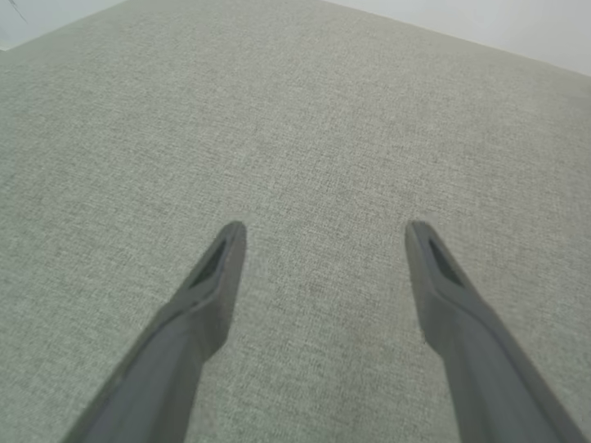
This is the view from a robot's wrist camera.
1. distance camera the point at (332, 341)
Roughly is fine. Tell me briefly.
About 158 mm from the camera.
2. Compare the depth of the point at (101, 84) and the point at (57, 38). Which is farther? Answer in a sentence.
The point at (57, 38) is farther.
3. Which is the closer of the two, the point at (366, 132) or the point at (309, 273)? Answer in a sentence.
The point at (309, 273) is nearer the lens.
4. dist the point at (366, 132) to the point at (332, 341)? Roughly is fine. Tell me briefly.
Around 130 mm.
5. Along the viewing direction, how far away is the point at (442, 133)? Roughly is fine. Tell me briefly.
About 241 mm from the camera.
6. Check whether the distance from the camera to the point at (436, 142) exceeds 320 mm.
No.
7. Please give distance of the point at (309, 273) from the point at (57, 38). Roughly is fine. Answer in a sentence.
They're about 283 mm apart.
